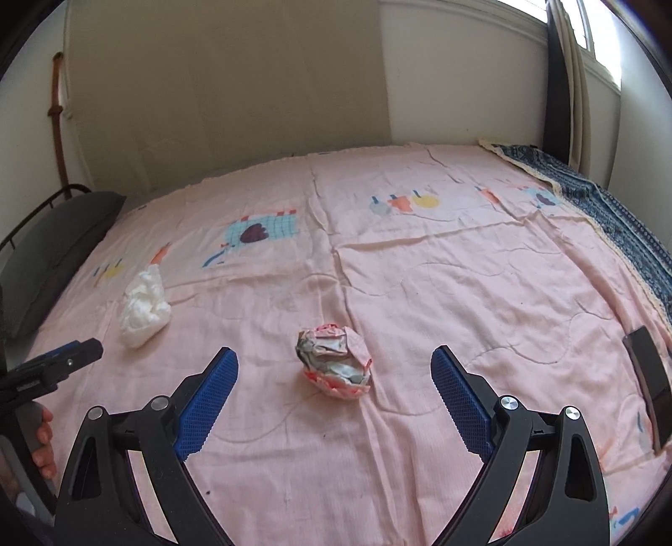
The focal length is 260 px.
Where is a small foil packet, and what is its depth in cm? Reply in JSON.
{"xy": [334, 355], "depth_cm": 16.7}
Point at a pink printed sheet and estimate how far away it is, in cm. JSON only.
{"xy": [416, 247], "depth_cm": 29.7}
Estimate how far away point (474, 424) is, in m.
0.064
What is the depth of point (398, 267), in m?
0.274
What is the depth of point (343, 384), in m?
0.158
